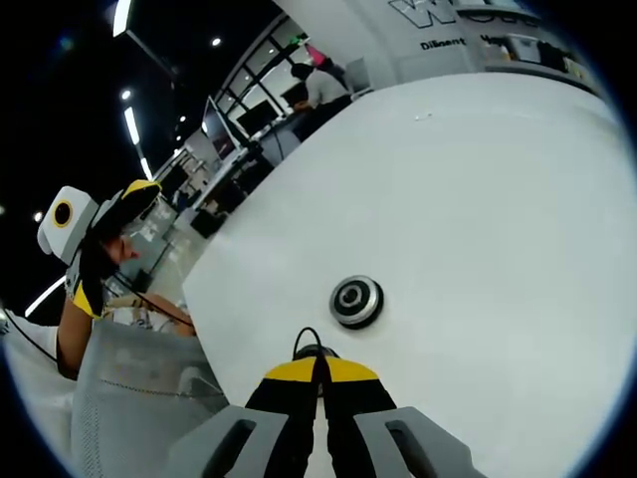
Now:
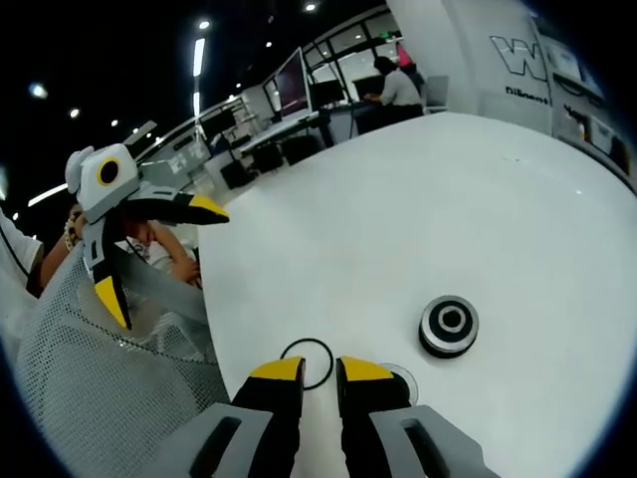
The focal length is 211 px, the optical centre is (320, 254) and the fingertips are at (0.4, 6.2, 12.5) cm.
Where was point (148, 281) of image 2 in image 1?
[158, 342]
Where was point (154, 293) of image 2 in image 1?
[165, 350]
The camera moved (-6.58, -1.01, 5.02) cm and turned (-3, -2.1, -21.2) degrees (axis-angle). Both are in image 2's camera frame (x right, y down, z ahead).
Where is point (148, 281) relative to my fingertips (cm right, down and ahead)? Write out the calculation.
Same point in image 1: (158, 342)
Lens distortion: significant, but it mostly cancels in the depth
With the camera's turn undone = (158, 342) rotated by (3, 2.1, 21.2) degrees = (154, 267)
Disparity in y = 267 - 281 = -14 px
Pixels from centre = 267 - 254 = 13 px
Depth = (focal length * move down - pixels from centre * move ahead) / disparity = (211 * (-1.01) - 13 * 5.02) / (-14) = (-213.11 - 65.26) / (-14) = -278.37 / (-14) = 19.9 cm
Right of the camera ~ -21.7 cm
Down from the camera ~ 3.4 cm
From the fingertips = (right, down, depth) - fingertips = (-21.7, 3.4, 19.9) - (0.4, 6.2, 12.5) = (-22.1, -2.8, 7.4) cm
If I closed now, would that point be between the fingertips? no
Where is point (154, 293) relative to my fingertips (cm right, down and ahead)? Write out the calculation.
Same point in image 1: (165, 350)
Lens distortion: too large to triangulate
Estimated depth ~ 20.2 cm
Right of the camera ~ -21.0 cm
Down from the camera ~ 4.9 cm
From the fingertips = (right, down, depth) - fingertips = (-21.0, 4.9, 20.2) - (0.4, 6.2, 12.5) = (-21.4, -1.3, 7.7) cm
If I closed now, would that point be between the fingertips? no
